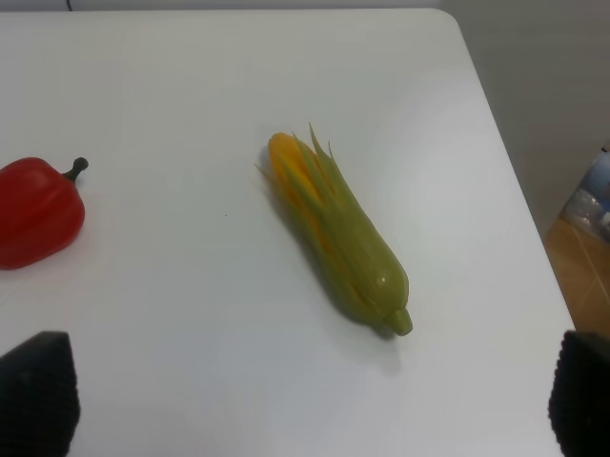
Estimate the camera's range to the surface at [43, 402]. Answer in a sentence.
The surface at [43, 402] appears at a camera distance of 104 mm.
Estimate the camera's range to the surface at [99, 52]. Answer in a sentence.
The surface at [99, 52] appears at a camera distance of 603 mm.
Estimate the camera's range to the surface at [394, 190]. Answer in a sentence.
The surface at [394, 190] appears at a camera distance of 497 mm.
